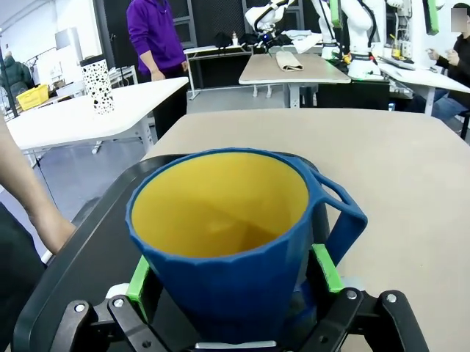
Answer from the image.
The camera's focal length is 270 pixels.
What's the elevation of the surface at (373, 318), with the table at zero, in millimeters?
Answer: 87mm
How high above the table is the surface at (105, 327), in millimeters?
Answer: 94mm
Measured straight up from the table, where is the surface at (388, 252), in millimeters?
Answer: 0mm
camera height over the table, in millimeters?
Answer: 182mm
